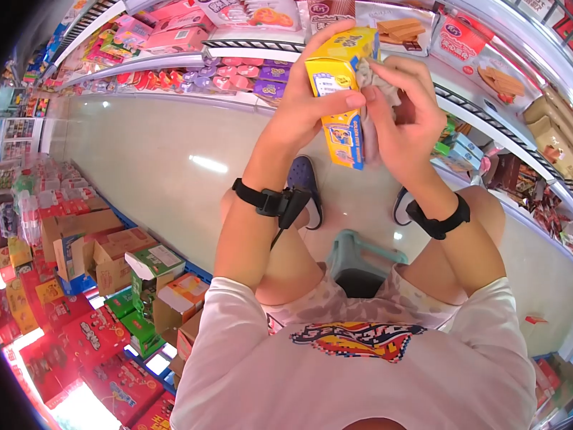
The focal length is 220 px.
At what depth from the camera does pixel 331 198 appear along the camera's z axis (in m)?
0.880

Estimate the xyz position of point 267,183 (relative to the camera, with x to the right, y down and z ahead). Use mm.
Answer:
(-25, -41, 284)

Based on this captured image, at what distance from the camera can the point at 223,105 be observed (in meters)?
0.796

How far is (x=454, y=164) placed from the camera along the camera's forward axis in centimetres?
50.5

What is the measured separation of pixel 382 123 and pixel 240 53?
0.386 m

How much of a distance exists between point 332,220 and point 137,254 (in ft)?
3.230

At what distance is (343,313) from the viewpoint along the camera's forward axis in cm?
46.5

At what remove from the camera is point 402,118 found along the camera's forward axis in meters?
0.214

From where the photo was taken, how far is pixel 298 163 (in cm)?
83.9

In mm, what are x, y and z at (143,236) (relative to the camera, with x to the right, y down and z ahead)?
(-853, 127, 1105)

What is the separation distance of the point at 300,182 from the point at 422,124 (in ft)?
2.289

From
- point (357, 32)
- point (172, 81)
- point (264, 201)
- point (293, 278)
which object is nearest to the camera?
point (357, 32)

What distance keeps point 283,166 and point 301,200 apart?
2.63 inches

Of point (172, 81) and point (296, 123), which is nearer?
point (296, 123)

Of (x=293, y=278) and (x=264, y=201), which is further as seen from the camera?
(x=293, y=278)

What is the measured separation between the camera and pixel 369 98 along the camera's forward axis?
0.596ft

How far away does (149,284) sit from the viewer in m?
1.044

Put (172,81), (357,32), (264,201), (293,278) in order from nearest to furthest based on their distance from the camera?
(357,32) < (264,201) < (293,278) < (172,81)

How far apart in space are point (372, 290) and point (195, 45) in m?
0.819

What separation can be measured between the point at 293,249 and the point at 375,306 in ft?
0.809

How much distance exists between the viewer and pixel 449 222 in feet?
0.763

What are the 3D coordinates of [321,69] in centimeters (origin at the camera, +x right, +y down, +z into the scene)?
(2.9, -13.3, 16.7)
